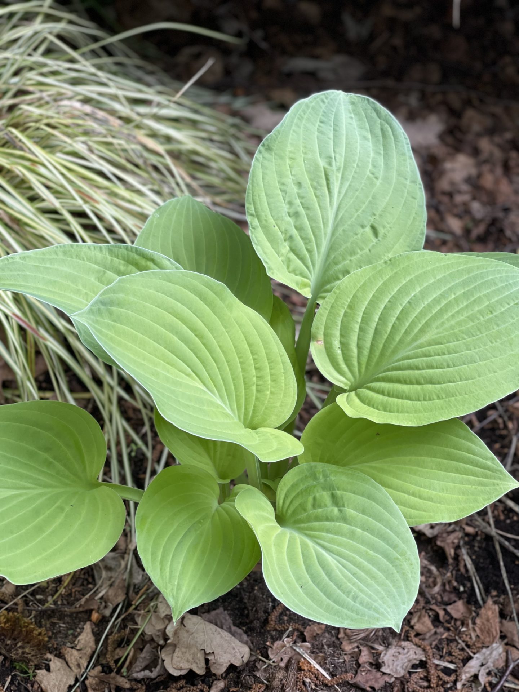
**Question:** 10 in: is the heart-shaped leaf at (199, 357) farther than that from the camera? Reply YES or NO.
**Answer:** YES

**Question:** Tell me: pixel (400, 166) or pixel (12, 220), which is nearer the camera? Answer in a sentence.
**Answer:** Weighing pixel (400, 166) against pixel (12, 220) for camera distance, the nearer is pixel (400, 166).

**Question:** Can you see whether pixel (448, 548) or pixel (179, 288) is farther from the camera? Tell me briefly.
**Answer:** For pixel (448, 548) versus pixel (179, 288), the deeper object is pixel (448, 548).

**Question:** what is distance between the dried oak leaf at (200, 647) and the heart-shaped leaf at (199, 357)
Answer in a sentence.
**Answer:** In the real scene, the dried oak leaf at (200, 647) and the heart-shaped leaf at (199, 357) are separated by 12.2 in, point to point.

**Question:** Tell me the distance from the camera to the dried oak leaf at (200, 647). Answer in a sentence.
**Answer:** The dried oak leaf at (200, 647) has a depth from the camera of 33.4 in.

